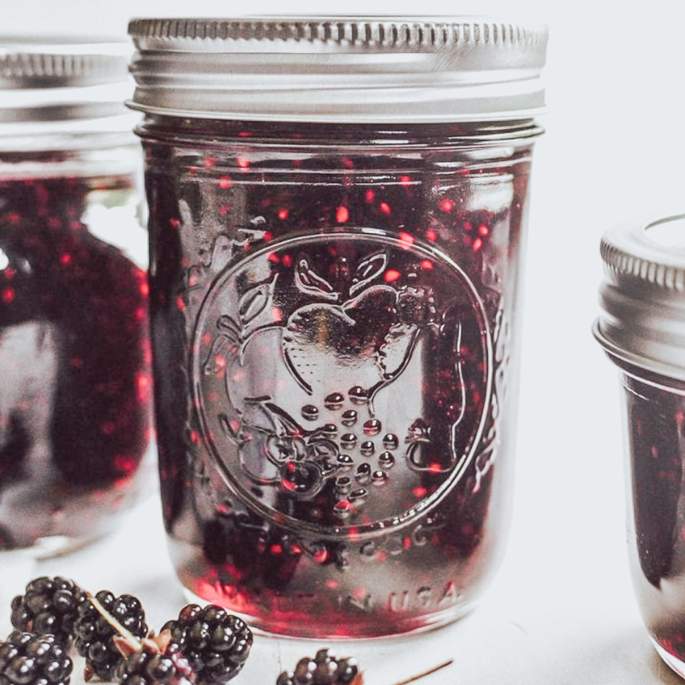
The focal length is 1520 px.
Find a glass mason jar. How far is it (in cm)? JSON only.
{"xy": [335, 309], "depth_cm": 25.9}
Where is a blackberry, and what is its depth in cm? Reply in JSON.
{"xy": [104, 633], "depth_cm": 26.6}
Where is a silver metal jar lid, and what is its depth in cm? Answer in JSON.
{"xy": [341, 68], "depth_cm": 24.5}
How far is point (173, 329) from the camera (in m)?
0.277
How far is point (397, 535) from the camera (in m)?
0.271
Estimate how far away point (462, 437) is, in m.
0.274
